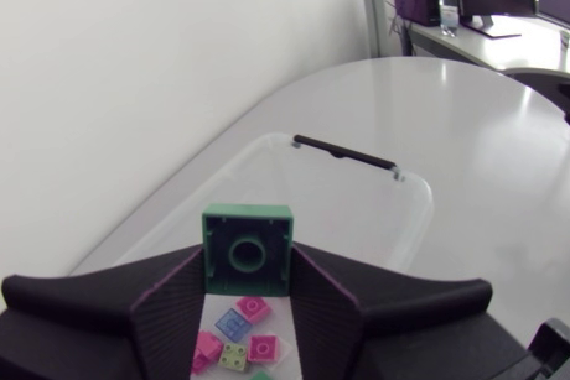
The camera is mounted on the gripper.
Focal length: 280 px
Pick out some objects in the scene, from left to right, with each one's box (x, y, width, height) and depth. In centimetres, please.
pink toy brick: [191, 349, 20, 26]; 26.9 cm
pink toy brick: [196, 330, 27, 31]; 27.9 cm
blue toy brick: [216, 309, 36, 34]; 30.1 cm
pink toy brick: [237, 297, 34, 27]; 30.8 cm
pink toy brick: [248, 335, 32, 28]; 27.7 cm

